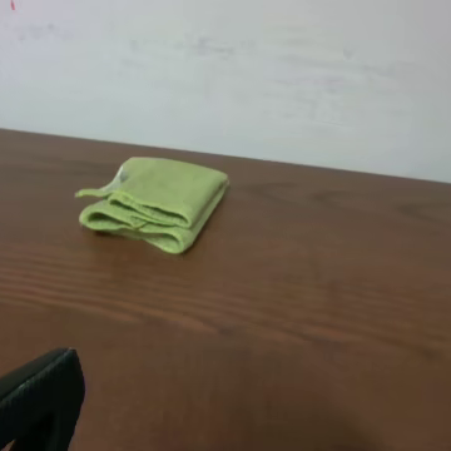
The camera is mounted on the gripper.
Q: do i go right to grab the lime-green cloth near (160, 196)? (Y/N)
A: N
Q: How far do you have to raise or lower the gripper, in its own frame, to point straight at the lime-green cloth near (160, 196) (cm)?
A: down: 8.4
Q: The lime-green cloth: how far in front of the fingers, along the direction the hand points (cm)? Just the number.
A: 32.0
